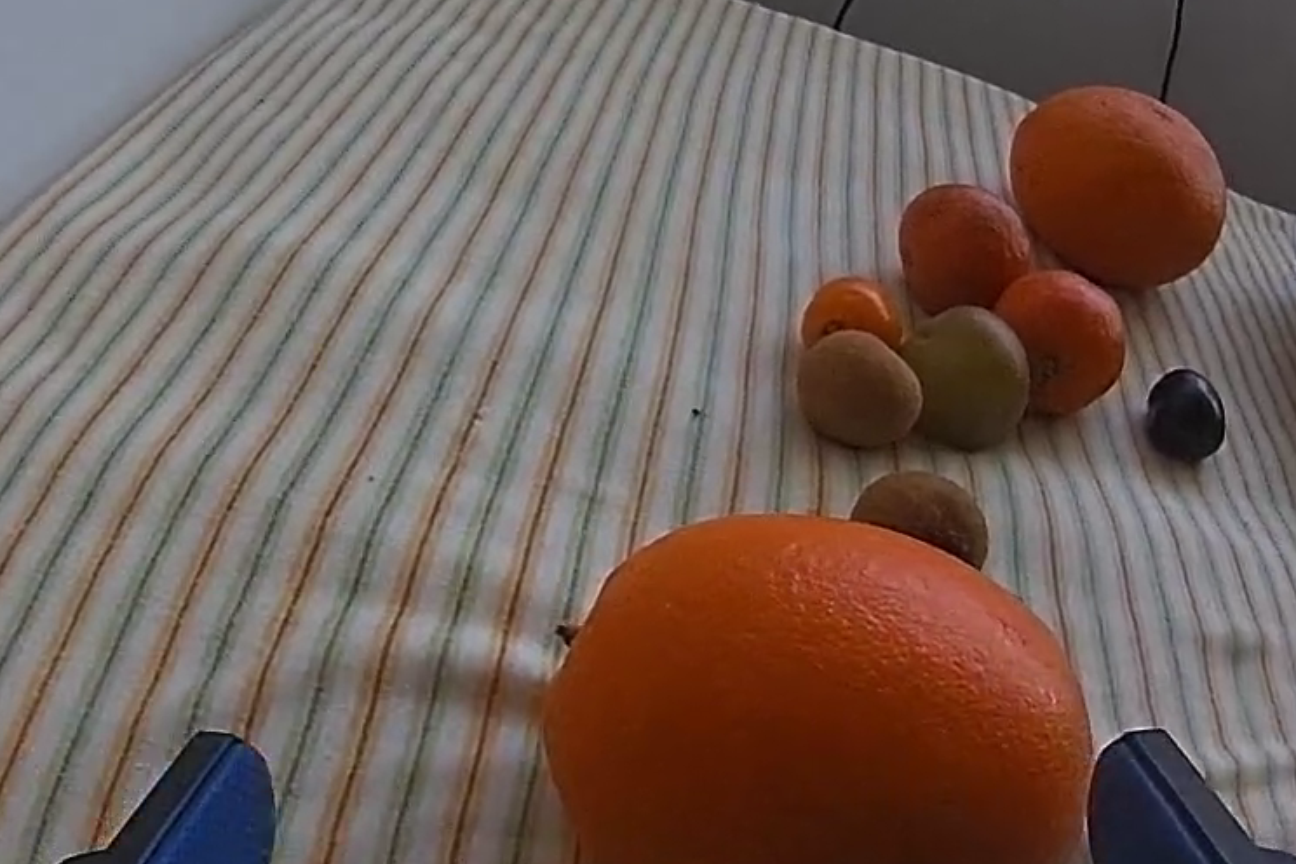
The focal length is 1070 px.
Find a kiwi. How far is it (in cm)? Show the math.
Position in the image: (863, 396)
Edge pixels: (796, 388), (920, 388)
Apparent size = 920 - 796 = 124 px
Physical size ≈ 2.7 cm
Depth = focal length · physical size / apparent size = 1070 · 2.7 / 124 = 23.3 cm
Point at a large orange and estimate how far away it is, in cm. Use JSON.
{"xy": [814, 742], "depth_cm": 11.3}
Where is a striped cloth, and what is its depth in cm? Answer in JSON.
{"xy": [312, 405], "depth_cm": 20.4}
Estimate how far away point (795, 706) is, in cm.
11.4
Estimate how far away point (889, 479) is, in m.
0.20
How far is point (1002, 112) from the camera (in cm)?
39.7
